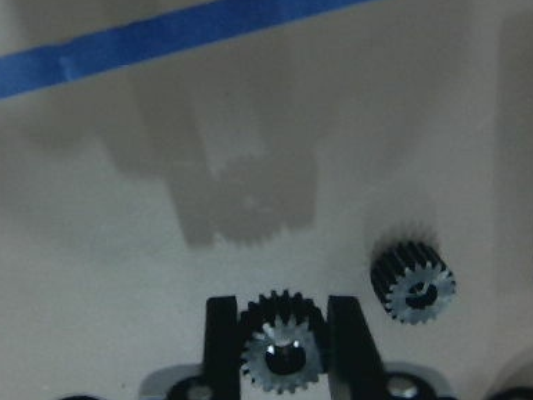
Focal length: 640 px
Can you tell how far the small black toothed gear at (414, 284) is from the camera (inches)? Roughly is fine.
approx. 7 in
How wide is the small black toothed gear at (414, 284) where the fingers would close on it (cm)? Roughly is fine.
approx. 2 cm
